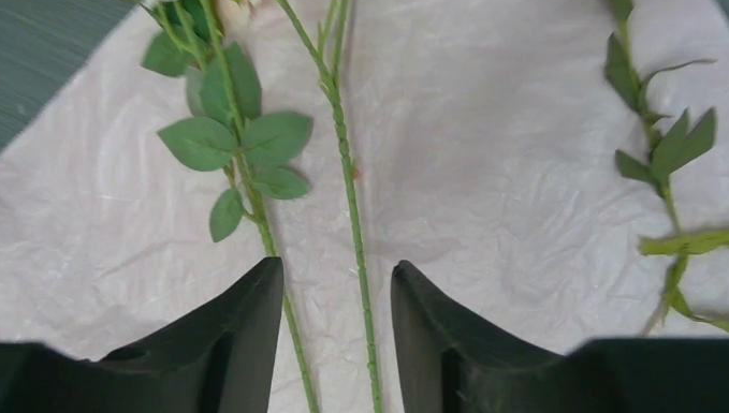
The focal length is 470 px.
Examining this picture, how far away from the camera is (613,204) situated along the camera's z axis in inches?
9.79

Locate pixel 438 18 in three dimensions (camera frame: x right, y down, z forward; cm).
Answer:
(4.0, -10.3, 25.8)

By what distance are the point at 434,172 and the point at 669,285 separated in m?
0.135

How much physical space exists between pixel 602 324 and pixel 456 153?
4.83 inches

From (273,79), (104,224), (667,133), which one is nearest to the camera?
(667,133)

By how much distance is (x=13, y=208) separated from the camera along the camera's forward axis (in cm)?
34.1

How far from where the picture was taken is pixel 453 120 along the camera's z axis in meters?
0.263

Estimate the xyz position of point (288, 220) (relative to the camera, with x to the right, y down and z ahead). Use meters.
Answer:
(-0.049, 0.009, 0.295)

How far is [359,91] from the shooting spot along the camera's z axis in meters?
0.274

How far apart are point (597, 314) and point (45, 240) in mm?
379

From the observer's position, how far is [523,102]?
0.253 m

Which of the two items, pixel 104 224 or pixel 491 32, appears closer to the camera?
pixel 491 32

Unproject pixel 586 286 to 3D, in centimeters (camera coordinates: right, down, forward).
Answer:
(12.1, 4.4, 25.7)

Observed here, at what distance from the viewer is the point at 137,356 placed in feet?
0.230

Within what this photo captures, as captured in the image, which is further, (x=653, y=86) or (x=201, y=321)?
(x=653, y=86)

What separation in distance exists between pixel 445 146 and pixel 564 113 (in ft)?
0.209

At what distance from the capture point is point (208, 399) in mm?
64

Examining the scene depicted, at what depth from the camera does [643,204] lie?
0.804 feet

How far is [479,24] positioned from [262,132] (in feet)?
0.448

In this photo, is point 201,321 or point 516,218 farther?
point 516,218

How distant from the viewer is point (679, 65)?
23.3 centimetres

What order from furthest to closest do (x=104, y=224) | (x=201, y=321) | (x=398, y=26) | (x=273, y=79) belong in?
(x=104, y=224)
(x=273, y=79)
(x=398, y=26)
(x=201, y=321)

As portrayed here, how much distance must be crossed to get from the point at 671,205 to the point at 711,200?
0.059 feet
